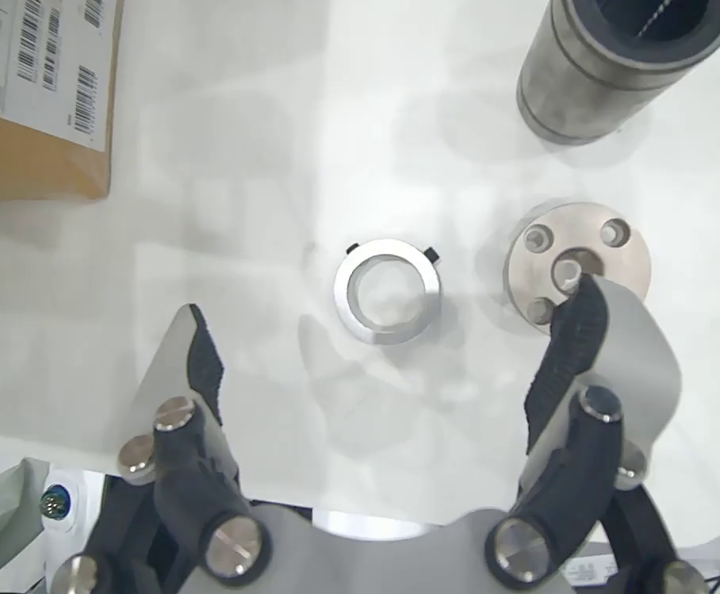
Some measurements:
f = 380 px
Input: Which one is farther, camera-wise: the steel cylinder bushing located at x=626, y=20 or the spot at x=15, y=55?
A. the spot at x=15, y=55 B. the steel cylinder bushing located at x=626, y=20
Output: A. the spot at x=15, y=55
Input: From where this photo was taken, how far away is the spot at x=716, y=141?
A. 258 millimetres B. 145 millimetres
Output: B. 145 millimetres
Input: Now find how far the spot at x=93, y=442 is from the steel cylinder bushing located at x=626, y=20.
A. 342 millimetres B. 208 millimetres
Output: A. 342 millimetres
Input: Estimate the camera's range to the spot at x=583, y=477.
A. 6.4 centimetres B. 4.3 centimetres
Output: A. 6.4 centimetres
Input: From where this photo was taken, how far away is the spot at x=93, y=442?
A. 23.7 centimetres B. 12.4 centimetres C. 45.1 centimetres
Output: A. 23.7 centimetres
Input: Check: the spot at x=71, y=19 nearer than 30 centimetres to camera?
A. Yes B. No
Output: A. Yes
